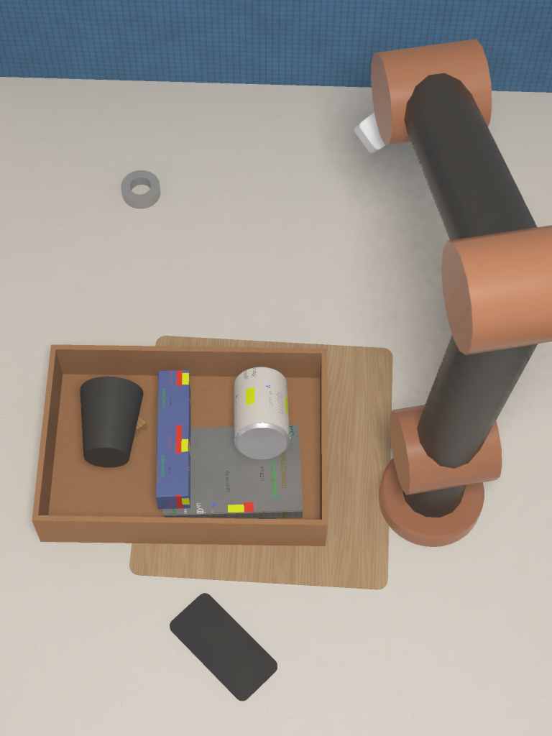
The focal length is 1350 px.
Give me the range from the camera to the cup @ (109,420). 1.76m.
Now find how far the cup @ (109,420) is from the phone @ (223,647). 0.33m.
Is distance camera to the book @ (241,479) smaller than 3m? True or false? True.
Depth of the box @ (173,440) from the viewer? 1.79m.
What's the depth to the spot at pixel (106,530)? 1.76m.
